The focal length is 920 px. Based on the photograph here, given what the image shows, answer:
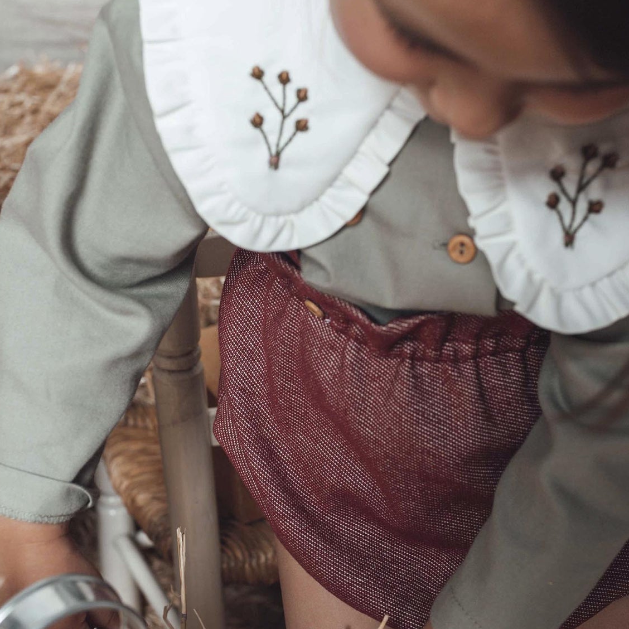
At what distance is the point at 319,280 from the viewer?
0.50m

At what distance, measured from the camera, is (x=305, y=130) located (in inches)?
17.9

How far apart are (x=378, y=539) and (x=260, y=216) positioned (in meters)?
0.25

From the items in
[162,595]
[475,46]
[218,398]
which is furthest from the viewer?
[162,595]

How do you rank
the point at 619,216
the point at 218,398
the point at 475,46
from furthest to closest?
the point at 218,398 > the point at 619,216 > the point at 475,46

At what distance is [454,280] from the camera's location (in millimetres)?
477

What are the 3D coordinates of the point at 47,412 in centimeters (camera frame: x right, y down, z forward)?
(-16, 6, 53)

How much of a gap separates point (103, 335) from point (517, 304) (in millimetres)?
232

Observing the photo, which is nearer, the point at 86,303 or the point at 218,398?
the point at 86,303

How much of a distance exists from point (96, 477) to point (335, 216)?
0.51 meters

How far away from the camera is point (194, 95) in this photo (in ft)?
1.48

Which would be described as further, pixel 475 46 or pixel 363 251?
pixel 363 251

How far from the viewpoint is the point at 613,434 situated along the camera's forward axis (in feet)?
1.63

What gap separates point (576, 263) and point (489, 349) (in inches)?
3.6

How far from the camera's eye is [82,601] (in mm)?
321

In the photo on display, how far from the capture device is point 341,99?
0.45m

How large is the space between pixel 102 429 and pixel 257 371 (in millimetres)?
112

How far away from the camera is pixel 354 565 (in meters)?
0.61

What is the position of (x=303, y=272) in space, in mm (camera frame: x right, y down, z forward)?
(-6, -24, 512)

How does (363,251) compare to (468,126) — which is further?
(363,251)

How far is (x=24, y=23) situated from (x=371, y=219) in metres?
1.07

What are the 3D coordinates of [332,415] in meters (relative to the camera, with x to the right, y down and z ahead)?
(0.01, 0.06, 0.57)

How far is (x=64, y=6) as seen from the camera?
1348mm
